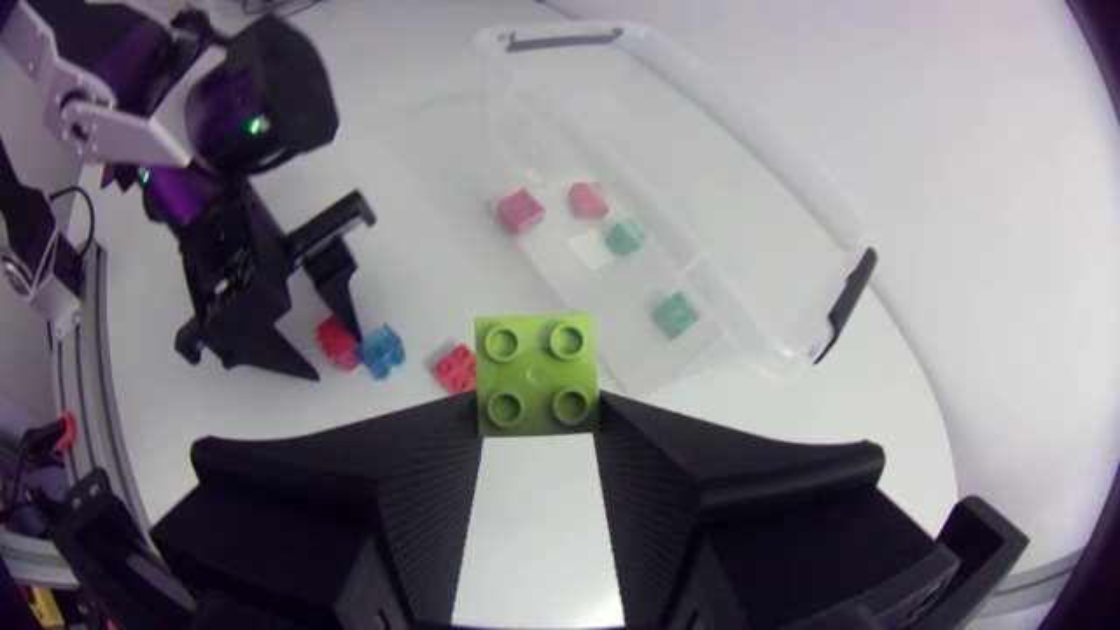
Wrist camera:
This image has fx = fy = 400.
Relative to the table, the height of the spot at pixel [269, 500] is 23.9 cm.
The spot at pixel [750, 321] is 17.5 cm above the table.
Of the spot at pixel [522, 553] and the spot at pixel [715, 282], the spot at pixel [522, 553] is lower.
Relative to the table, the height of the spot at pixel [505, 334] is 20.0 cm.
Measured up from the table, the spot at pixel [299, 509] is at 24.0 cm.
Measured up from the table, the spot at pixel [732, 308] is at 17.2 cm.
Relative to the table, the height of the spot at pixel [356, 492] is 24.4 cm.
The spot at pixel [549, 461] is 0.0 cm above the table.
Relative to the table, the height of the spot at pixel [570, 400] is 19.8 cm.
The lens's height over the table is 29.1 cm.
